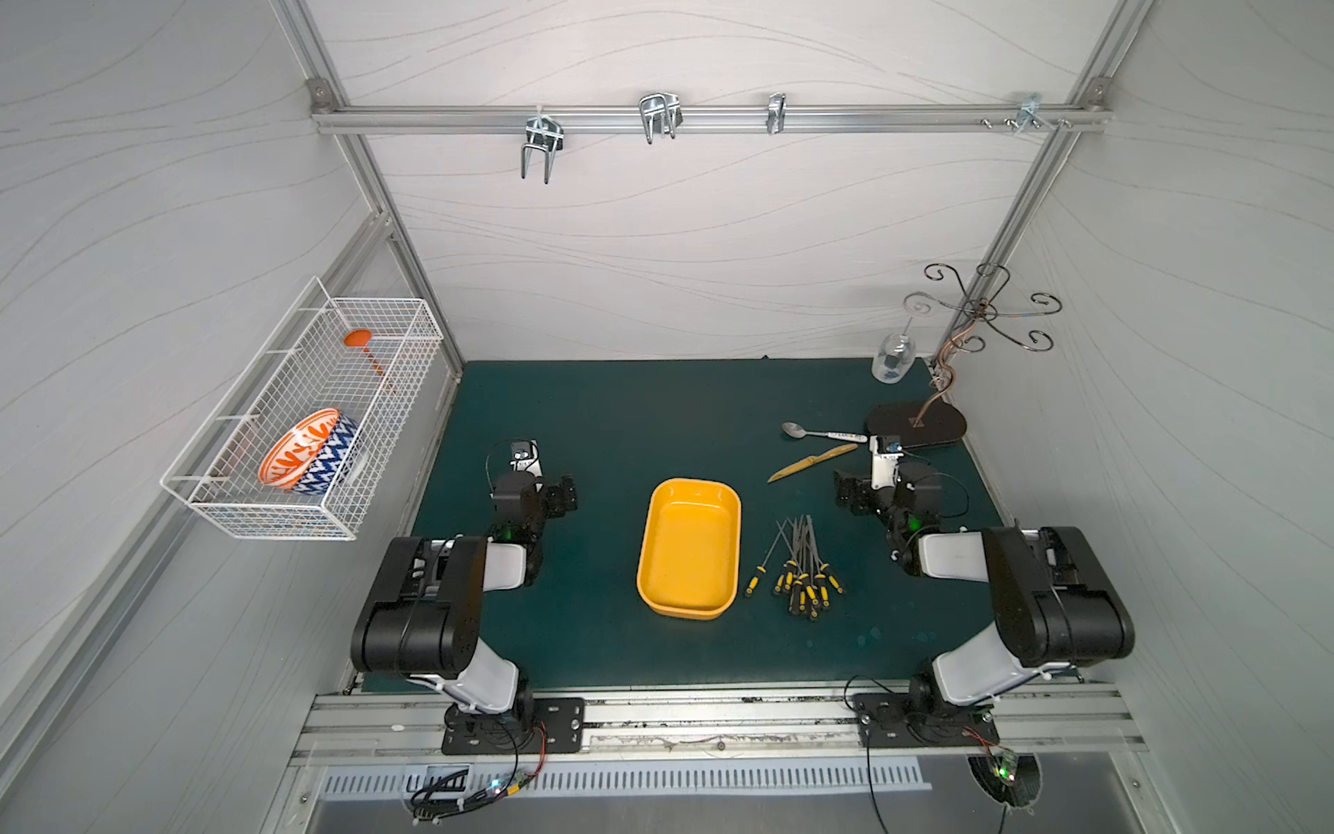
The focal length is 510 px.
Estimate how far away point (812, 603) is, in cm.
84.0
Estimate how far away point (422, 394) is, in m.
0.764
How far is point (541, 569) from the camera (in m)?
0.751
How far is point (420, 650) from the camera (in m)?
0.445
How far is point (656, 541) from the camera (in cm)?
93.5
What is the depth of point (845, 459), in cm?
105.8
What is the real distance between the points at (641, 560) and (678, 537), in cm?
11.0
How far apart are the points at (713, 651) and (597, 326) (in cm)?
74.1
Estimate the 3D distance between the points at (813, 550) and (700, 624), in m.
0.245
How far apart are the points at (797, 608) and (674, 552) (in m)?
0.232
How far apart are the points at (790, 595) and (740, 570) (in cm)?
9.9
